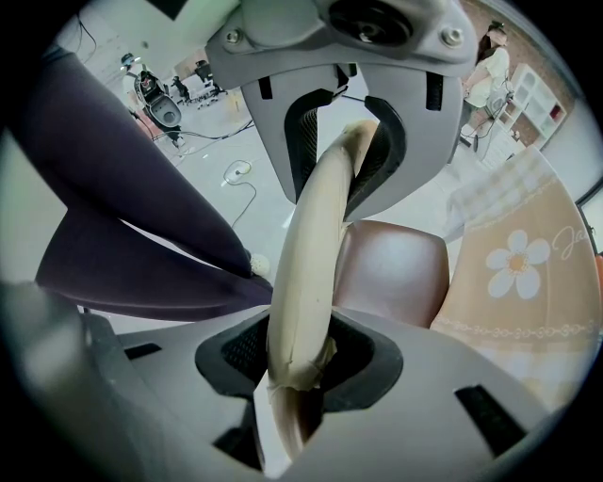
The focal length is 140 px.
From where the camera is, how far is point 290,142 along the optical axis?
78 mm

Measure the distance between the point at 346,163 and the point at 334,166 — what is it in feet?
0.04

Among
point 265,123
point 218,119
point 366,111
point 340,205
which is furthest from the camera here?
point 218,119

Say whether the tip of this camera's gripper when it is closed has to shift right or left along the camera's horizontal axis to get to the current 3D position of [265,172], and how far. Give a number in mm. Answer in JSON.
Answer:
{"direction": "left", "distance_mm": 264}

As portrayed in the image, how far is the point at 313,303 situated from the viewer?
0.07 metres

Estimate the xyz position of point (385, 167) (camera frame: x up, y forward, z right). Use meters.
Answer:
(0.039, 0.067, 0.046)

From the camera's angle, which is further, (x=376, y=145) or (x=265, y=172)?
(x=265, y=172)

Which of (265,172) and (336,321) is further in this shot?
(265,172)

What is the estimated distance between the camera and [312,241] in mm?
85

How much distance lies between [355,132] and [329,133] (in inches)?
47.85

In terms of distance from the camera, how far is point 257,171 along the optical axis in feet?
3.26

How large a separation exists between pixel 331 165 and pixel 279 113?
0.05 meters

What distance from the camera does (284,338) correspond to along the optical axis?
0.223 ft

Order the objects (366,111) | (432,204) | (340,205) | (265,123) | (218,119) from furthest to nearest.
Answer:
(218,119) → (366,111) → (432,204) → (340,205) → (265,123)

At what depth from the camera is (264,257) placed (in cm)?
77.6

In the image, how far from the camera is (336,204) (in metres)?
0.10

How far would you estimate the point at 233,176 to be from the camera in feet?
3.32

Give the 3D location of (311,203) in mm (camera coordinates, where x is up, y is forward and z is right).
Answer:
(22, 91, 6)

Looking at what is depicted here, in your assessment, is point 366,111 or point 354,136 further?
point 366,111

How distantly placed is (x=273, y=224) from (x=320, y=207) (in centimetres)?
78.6

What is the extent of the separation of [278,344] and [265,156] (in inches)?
48.63

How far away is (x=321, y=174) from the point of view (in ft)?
0.31

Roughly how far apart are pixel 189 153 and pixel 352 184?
6.408ft

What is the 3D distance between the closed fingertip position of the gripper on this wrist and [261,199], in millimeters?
906

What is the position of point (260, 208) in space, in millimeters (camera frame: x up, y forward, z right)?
(191, 896, -270)

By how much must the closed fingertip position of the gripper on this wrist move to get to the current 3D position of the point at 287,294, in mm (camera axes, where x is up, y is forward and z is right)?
(21, -31, -1)

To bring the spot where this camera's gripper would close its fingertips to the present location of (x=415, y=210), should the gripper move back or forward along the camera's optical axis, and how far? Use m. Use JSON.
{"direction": "forward", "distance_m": 0.696}
